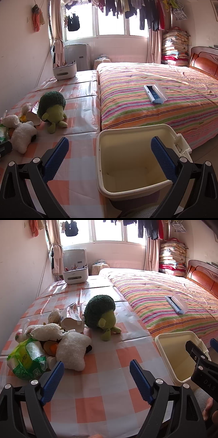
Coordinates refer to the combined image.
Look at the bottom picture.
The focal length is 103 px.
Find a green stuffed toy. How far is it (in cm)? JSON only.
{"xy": [102, 315], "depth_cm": 28.0}
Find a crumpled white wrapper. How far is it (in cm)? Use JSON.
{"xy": [46, 331], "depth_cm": 23.0}
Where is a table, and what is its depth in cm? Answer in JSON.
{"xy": [107, 357], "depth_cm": 25.3}
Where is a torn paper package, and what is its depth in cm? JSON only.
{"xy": [71, 317], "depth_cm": 31.6}
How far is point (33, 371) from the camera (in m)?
0.18
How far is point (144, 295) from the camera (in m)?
0.51
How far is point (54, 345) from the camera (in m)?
0.24
